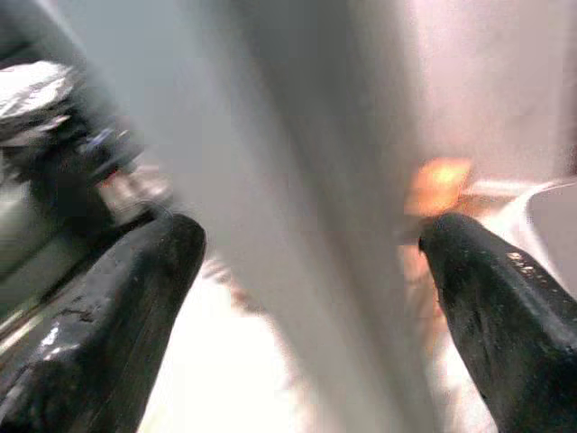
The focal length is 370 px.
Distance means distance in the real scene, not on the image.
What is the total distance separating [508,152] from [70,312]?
3.222ft

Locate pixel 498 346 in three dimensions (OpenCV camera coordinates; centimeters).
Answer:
(4.0, 2.5, 6.9)

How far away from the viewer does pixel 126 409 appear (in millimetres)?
64

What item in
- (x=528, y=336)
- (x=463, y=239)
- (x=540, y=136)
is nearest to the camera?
(x=528, y=336)

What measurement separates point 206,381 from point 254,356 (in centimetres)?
14.5

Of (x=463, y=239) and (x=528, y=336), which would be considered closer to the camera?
(x=528, y=336)

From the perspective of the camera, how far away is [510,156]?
85.2cm

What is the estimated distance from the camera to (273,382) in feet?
2.853

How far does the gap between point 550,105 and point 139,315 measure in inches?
37.98

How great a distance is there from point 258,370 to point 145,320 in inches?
36.21

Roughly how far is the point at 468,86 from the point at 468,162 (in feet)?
0.631

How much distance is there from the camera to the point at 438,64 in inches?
32.16

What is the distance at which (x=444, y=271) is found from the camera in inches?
3.43

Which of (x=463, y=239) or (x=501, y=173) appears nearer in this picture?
(x=463, y=239)

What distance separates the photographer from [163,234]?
0.085 m

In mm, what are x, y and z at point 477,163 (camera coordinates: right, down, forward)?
(476, -127, 898)

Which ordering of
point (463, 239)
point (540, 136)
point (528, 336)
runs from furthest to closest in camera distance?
point (540, 136)
point (463, 239)
point (528, 336)

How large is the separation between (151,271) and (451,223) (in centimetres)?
7.2

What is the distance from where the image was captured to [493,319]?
0.230 ft

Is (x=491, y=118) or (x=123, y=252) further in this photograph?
(x=491, y=118)

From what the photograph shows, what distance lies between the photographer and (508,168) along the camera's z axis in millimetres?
869

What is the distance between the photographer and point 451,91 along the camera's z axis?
2.735 ft

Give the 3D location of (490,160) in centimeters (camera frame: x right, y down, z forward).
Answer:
(49.9, -13.3, 87.8)
